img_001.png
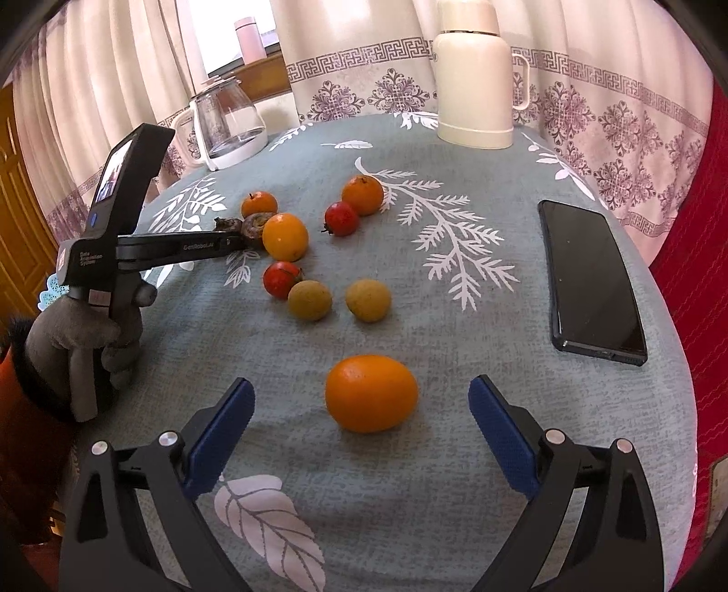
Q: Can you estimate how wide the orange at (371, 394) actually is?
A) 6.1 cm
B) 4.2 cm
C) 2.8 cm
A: B)
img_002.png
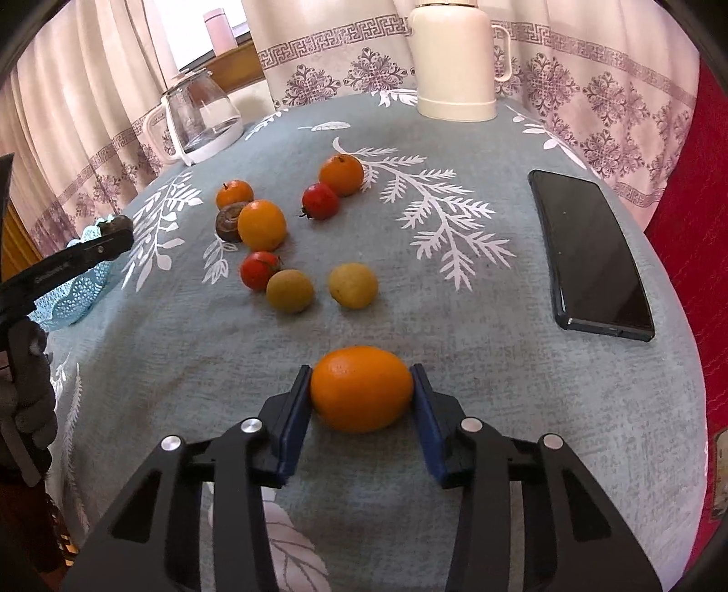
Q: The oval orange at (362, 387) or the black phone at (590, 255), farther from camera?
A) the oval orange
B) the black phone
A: B)
